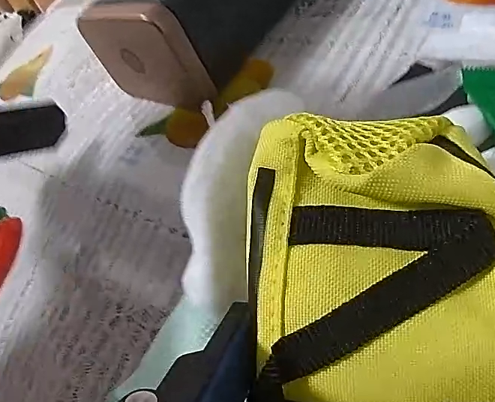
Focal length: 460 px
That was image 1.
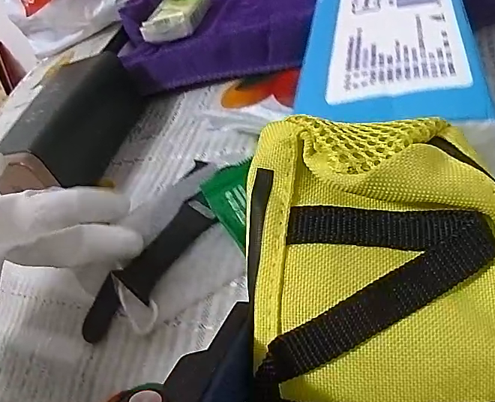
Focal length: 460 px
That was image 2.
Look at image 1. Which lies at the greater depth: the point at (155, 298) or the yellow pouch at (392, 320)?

point at (155, 298)

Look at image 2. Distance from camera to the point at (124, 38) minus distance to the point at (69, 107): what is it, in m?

0.153

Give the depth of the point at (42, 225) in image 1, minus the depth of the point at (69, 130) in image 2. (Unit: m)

-0.071

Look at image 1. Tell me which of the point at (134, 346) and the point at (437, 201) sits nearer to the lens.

point at (437, 201)

